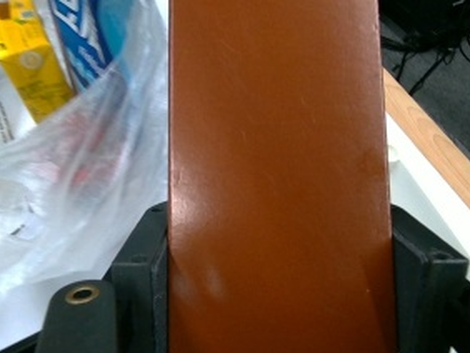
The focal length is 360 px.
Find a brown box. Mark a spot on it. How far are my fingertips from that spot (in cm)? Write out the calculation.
Where the fingertips would meet: at (267, 227), depth: about 11.2 cm
Brown box: at (279, 200), depth: about 8.0 cm
Forward = object depth - fingertip depth = 8.0 - 11.2 = -3.2 cm
Right of the fingertips: about 0.0 cm
Down from the fingertips: about -0.8 cm
Straight-line distance = sqrt(forward^2 + right^2 + down^2) = sqrt((-3.2)^2 + 0.0^2 + (-0.8)^2) = 3.3 cm
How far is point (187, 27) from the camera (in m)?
0.083
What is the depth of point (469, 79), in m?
1.471
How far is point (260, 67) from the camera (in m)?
0.083
